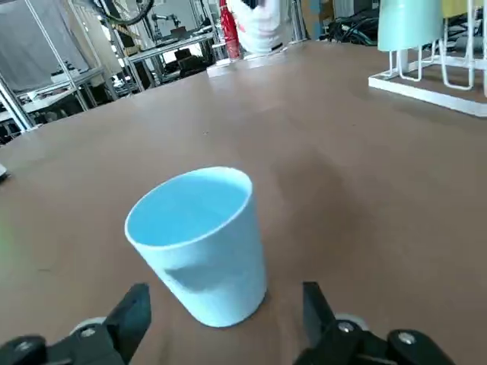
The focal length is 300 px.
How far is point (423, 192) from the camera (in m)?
0.246
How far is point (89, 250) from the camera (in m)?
0.306
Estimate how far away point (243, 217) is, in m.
0.148
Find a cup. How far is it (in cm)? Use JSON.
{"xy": [193, 227], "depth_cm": 20.6}
